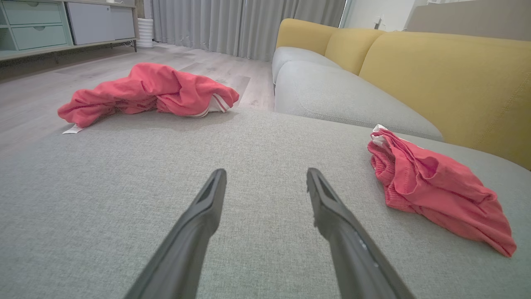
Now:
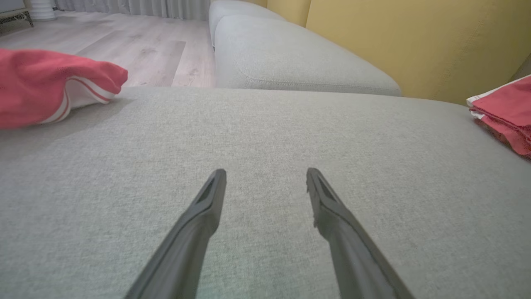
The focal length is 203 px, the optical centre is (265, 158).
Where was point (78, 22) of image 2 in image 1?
[169, 53]
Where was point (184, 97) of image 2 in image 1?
[269, 116]
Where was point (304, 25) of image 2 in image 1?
[358, 73]
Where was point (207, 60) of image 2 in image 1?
[266, 93]
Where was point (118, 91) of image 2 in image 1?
[231, 106]
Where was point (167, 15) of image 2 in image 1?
[237, 55]
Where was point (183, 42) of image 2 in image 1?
[248, 78]
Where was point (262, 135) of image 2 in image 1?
[321, 144]
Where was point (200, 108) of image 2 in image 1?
[280, 123]
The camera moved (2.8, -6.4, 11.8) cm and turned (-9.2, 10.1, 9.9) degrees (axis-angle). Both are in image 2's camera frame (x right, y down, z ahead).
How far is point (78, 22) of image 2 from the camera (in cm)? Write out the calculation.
Match in image 1: (169, 53)
Lens distortion: too large to triangulate
Estimated depth: about 210.2 cm
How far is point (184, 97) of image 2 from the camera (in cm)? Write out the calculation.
Match in image 1: (269, 116)
Lens distortion: small
Without the rotation = (269, 116) rotated by (9.2, -10.1, -9.9) degrees = (222, 83)
Disparity in x = 222 - 184 = 38 px
Pixels from centre = 222 - 265 = -43 px
Depth = (focal length * move right - pixels from centre * move ahead) / disparity = (203 * 2.8 - (-43) * 11.8) / 38 = (568.4 - (-507.4)) / 38 = 1075.8 / 38 = 28.3 cm
